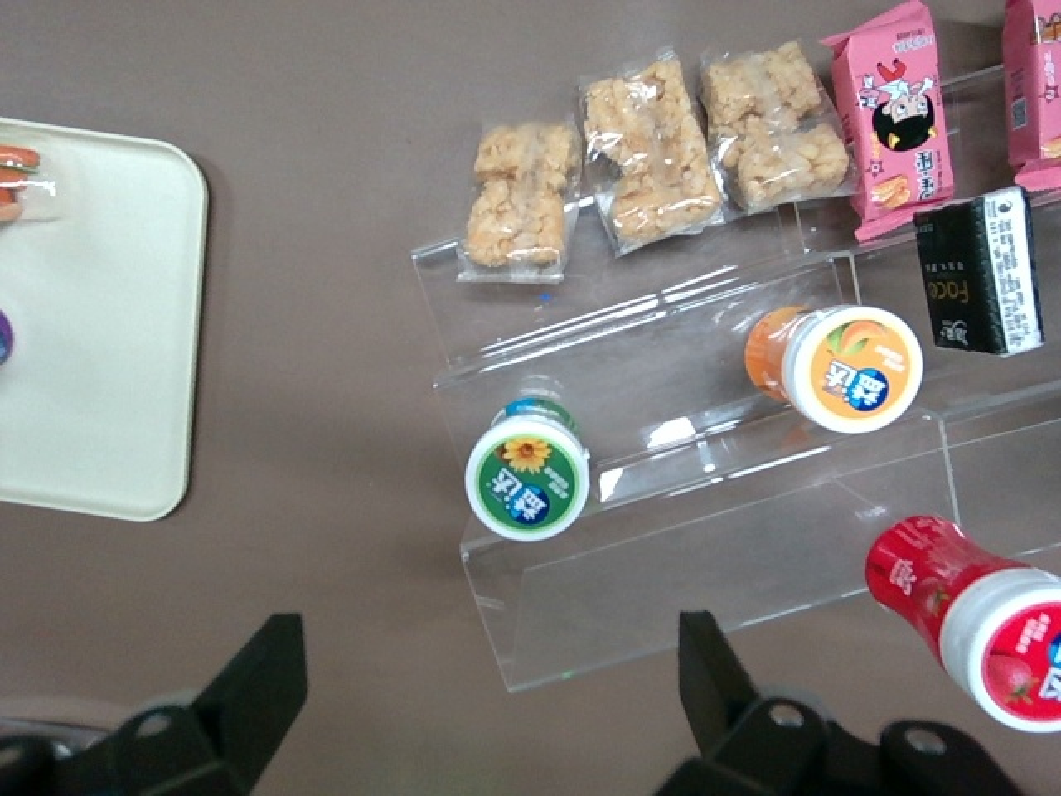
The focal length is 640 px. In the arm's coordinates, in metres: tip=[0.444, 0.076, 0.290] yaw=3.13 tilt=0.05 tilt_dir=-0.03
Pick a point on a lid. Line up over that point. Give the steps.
Lid: at (528, 465)
Where the gripper would land: (532, 482)
Offset right in the picture ≈ -0.002 m
Offset up in the picture ≈ 0.008 m
Picture right, in the arm's axes = (cos(yaw), sin(yaw)) = (cos(3.13), sin(3.13)) = (-1.000, 0.012)
Picture up, in the arm's axes = (-sin(yaw), cos(yaw)) = (-0.012, -1.000)
Move = offset right * picture right + offset up * picture up = -0.002 * (-1.000, 0.012) + 0.008 * (-0.012, -1.000) = (0.002, -0.008) m
Goal = tip + move = (0.444, 0.076) + (0.002, -0.008) = (0.446, 0.068) m
Distance to move = sqrt(0.002^2 + (-0.008)^2) = 0.008 m
Already lined up (within 0.02 m)? 0.008 < 0.02, so yes
